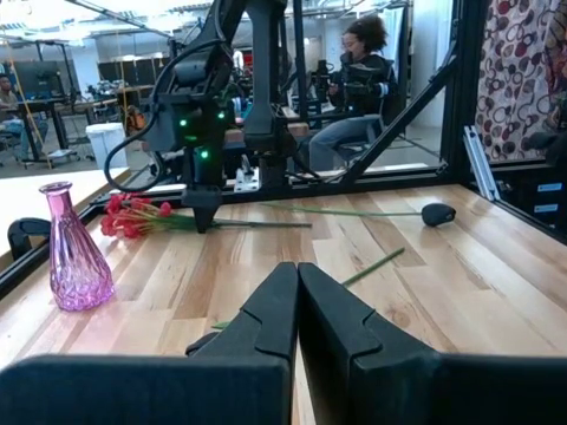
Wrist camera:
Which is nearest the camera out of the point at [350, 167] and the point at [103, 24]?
the point at [350, 167]
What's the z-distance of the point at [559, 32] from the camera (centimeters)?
~248.3 centimetres
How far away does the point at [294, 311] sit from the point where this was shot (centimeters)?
~7.4 centimetres
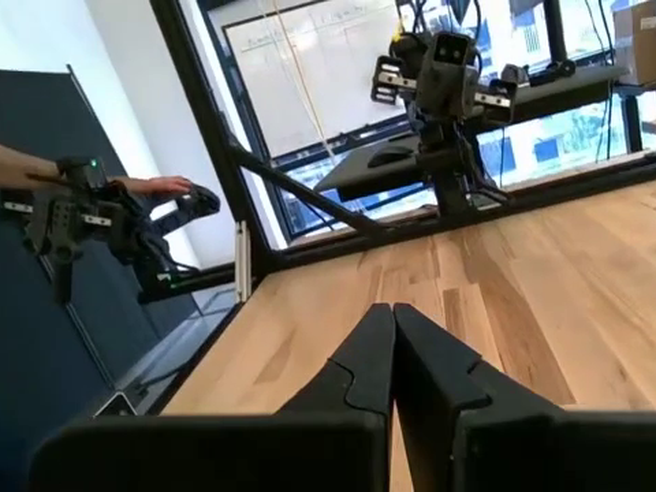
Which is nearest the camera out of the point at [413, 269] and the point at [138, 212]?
the point at [413, 269]
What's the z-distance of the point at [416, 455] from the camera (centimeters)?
~8.1 centimetres
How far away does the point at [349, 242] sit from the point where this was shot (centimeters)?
~79.0 centimetres
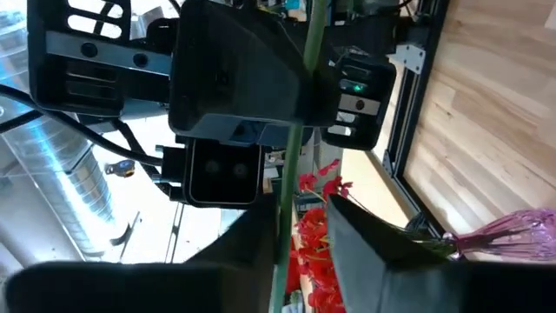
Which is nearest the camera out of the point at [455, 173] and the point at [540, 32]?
the point at [540, 32]
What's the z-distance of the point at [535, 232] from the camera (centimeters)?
~35.5 centimetres
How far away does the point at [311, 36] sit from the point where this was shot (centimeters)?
~8.4 centimetres
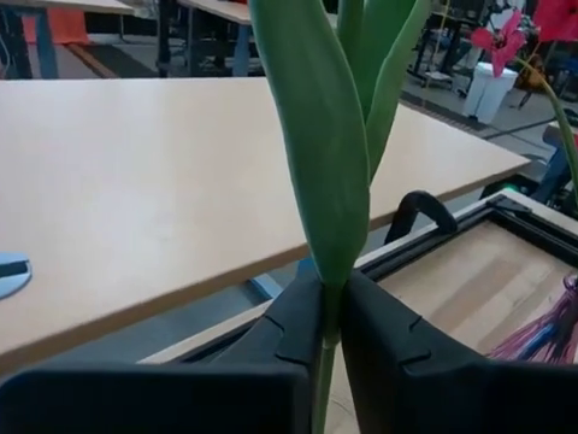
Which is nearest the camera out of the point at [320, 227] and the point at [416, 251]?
the point at [320, 227]
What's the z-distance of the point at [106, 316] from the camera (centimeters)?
~36.7 centimetres
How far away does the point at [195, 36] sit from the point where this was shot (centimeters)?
~305.9 centimetres
